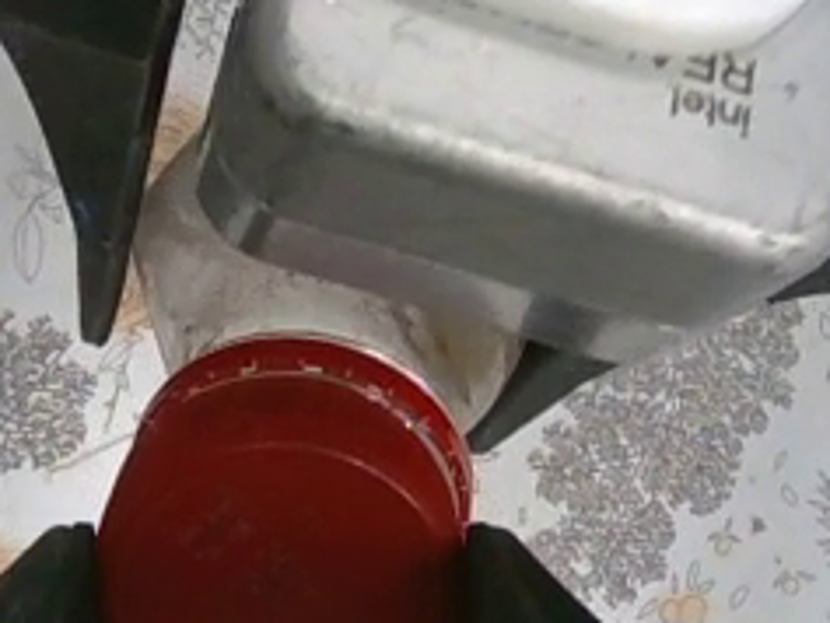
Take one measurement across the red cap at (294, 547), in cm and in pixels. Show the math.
Physical span ≈ 3.7 cm
Edges: (99, 547), (460, 547)
Span in the image = 460 − 99 = 361 px
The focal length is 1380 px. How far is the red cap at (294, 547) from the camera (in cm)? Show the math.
Distance = focal length × physical span / span in the image = 1380 × 3.7 / 361 = 14.1 cm
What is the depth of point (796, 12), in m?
0.090
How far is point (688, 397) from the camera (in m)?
0.458
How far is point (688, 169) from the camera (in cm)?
8.6
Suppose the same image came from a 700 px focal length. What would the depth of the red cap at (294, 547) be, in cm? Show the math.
Distance = focal length × physical span / span in the image = 700 × 3.7 / 361 = 7.2 cm
